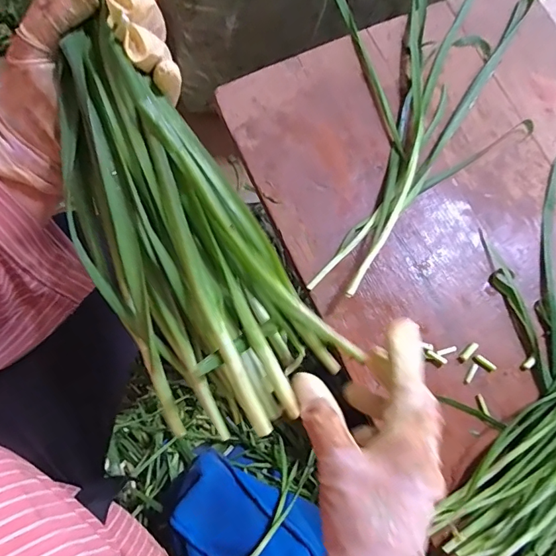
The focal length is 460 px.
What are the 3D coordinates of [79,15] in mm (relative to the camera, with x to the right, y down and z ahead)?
(-104, -136, 254)

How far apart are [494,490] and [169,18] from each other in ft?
2.621

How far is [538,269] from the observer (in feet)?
1.677

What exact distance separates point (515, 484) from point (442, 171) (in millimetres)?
332

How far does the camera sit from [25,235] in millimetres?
302

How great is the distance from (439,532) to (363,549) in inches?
9.73

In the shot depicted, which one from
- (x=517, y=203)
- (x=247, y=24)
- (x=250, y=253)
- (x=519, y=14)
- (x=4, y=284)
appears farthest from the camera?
(x=247, y=24)

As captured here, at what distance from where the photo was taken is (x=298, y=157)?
21.58 inches

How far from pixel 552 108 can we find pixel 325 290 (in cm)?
35.1

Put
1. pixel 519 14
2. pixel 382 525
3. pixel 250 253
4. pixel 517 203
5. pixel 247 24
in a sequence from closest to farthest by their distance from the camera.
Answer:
pixel 382 525 → pixel 250 253 → pixel 517 203 → pixel 519 14 → pixel 247 24

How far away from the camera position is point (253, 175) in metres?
0.534

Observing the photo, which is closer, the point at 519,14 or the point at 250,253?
the point at 250,253

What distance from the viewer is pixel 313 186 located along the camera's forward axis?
1.760 feet

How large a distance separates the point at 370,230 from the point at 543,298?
19.4cm

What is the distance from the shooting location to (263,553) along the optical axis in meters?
0.453

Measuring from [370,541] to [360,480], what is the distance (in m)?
0.030

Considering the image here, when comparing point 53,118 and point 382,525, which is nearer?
point 382,525

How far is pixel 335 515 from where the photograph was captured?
0.789 ft

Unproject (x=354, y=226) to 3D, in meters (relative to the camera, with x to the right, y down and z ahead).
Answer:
(0.082, -0.054, 0.513)

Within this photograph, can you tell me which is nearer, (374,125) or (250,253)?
(250,253)

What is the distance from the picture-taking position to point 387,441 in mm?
258

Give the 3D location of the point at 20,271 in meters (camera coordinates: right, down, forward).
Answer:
(-0.175, -0.004, 0.306)

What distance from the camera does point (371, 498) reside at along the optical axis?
236mm
